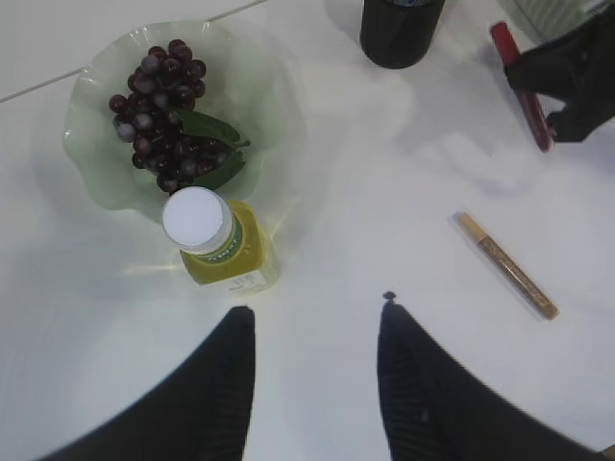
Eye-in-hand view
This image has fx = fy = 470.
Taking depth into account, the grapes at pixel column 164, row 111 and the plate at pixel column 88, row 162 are 9.0 cm apart.
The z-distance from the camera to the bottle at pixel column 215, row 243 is 29.6 cm.
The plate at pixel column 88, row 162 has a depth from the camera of 46.8 cm.
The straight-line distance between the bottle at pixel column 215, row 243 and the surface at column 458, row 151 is 32.0 cm.
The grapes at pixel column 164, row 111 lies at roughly 47.0 cm from the camera.
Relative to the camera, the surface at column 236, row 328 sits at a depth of 10.3 cm.
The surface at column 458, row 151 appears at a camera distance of 51.1 cm.
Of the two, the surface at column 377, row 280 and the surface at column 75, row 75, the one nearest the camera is the surface at column 377, row 280.
